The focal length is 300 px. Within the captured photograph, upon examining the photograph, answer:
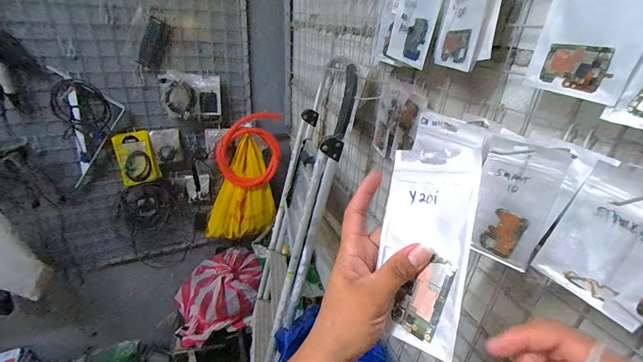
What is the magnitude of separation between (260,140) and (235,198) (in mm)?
280

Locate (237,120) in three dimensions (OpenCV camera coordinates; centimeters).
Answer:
(-35.7, -25.7, 129.1)

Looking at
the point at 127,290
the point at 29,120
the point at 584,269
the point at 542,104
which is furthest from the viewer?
the point at 127,290

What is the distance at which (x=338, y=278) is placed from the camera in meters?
0.264

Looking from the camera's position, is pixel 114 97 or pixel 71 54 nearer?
pixel 71 54

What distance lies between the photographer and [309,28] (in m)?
1.070

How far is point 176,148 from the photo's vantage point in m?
1.224

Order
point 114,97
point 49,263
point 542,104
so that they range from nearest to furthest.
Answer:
point 542,104
point 114,97
point 49,263

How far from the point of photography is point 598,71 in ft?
1.019

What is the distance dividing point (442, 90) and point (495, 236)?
0.951ft

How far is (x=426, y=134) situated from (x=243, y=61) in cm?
99.5

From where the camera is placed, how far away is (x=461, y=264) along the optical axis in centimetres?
24.2

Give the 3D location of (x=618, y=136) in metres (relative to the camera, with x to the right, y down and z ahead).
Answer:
(0.339, -0.051, 0.346)

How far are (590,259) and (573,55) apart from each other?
226mm

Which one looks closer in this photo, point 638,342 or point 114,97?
point 638,342

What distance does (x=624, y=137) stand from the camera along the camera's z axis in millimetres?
343

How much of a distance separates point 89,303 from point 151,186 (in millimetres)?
604

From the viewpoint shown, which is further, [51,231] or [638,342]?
[51,231]

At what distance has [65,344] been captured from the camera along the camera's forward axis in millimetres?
1282

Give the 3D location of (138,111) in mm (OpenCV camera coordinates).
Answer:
(-655, -248, 1089)

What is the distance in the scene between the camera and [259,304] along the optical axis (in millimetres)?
1292

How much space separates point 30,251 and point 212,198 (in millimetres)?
650

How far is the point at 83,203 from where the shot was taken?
1.131m
